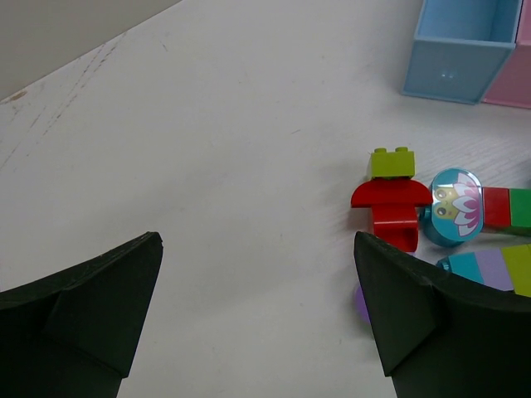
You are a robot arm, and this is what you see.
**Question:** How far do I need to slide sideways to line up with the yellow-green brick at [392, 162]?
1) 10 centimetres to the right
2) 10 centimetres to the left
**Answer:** 1) 10 centimetres to the right

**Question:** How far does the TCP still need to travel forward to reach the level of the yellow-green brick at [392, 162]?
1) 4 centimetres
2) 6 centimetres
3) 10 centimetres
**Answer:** 3) 10 centimetres

